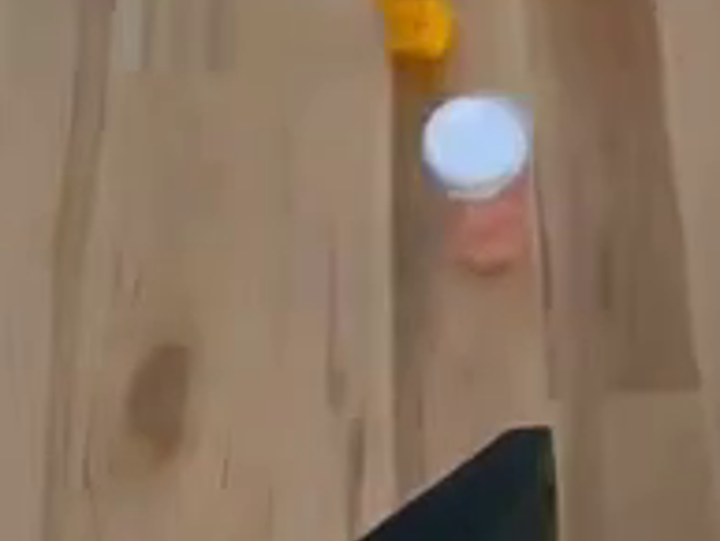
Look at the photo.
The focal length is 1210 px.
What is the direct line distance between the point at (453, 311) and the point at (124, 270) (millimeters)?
96 mm.
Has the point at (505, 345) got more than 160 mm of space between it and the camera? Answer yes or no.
Yes.
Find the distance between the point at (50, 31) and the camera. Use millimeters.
418 mm.
